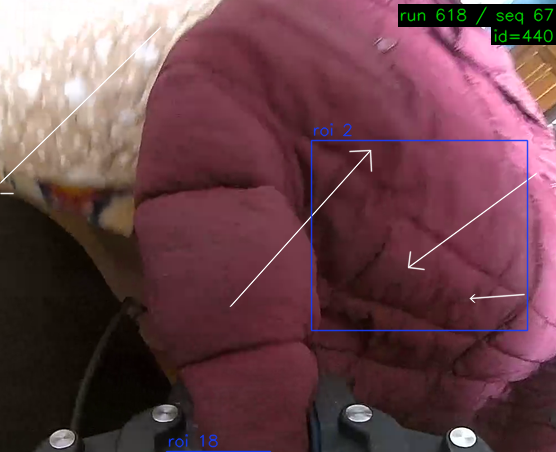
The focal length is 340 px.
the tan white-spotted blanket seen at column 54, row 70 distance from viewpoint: 13 cm
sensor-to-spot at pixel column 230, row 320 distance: 9 cm
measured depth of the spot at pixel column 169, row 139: 10 cm
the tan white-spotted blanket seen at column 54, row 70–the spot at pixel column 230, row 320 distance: 15 cm
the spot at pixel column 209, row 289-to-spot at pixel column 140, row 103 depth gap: 6 cm
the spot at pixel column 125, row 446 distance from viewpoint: 5 cm
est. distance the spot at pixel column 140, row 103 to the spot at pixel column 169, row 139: 6 cm
